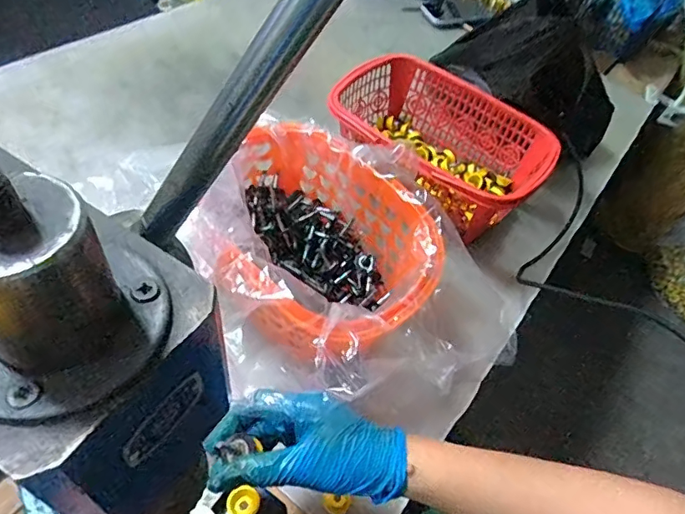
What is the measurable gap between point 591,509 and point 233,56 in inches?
31.61

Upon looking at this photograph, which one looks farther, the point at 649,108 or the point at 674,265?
the point at 674,265

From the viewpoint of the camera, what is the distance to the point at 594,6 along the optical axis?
1.05m

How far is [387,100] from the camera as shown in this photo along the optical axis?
2.446 feet

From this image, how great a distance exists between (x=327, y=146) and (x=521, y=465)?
0.36 m

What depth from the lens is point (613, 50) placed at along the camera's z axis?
45.43 inches

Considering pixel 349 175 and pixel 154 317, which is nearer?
pixel 154 317

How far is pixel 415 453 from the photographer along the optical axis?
1.157 ft

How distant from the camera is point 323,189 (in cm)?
59.2

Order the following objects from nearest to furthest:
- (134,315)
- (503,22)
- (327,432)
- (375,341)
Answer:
(134,315)
(327,432)
(375,341)
(503,22)

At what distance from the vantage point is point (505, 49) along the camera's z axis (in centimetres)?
69.1

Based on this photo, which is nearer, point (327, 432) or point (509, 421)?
point (327, 432)

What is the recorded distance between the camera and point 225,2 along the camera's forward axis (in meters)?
0.92

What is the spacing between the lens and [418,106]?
2.458 feet

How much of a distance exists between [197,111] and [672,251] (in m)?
1.34

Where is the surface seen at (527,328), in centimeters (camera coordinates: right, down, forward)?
(50.4, 19.5, 135.8)

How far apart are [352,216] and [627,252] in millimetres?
1194

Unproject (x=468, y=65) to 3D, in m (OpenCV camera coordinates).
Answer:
(0.194, -0.295, 0.771)

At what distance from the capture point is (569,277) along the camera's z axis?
148.3 cm

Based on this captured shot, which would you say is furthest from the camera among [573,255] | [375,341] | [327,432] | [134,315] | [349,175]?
[573,255]

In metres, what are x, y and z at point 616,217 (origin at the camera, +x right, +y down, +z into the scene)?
(0.773, -0.111, 1.390)

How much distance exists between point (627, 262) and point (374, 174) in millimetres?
1219

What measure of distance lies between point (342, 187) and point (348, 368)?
0.800ft
